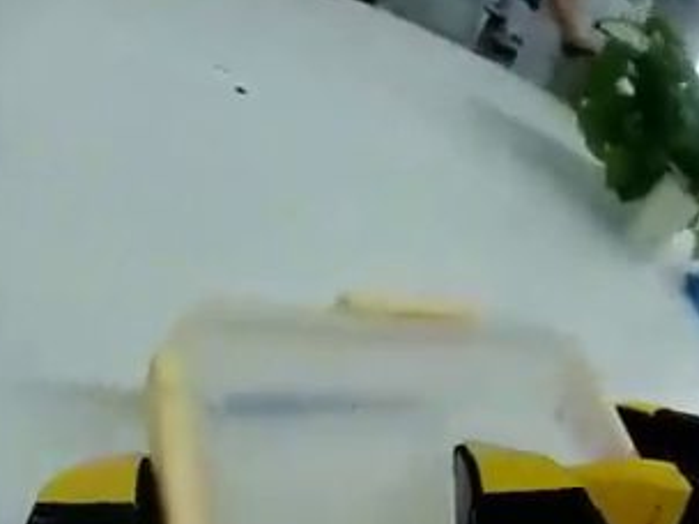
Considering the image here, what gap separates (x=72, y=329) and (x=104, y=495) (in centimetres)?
11.1

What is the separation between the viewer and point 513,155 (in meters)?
0.610

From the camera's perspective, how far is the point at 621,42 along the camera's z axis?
0.565 m

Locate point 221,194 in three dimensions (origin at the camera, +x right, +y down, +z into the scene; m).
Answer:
(-0.075, -0.040, 0.278)

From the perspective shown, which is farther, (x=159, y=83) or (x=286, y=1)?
(x=286, y=1)

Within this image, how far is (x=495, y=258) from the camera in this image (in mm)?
381

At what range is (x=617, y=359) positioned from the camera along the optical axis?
368 mm

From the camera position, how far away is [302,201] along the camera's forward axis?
31.0 centimetres

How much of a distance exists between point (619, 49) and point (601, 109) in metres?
0.097

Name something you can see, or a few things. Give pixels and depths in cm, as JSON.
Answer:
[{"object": "potted plant", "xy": [677, 125], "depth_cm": 50.3}, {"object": "broad white table", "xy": [24, 207], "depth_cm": 19.9}]

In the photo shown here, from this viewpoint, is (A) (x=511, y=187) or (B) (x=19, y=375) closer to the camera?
(B) (x=19, y=375)

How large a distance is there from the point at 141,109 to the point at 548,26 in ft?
4.752

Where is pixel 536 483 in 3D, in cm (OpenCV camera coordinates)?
(4.0, 4.6, 8.9)

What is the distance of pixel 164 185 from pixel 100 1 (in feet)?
0.981

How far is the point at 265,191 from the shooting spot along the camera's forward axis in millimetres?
301

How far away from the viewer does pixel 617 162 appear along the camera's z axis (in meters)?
0.602

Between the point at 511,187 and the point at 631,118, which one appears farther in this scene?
the point at 631,118

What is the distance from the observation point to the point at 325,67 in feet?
1.683
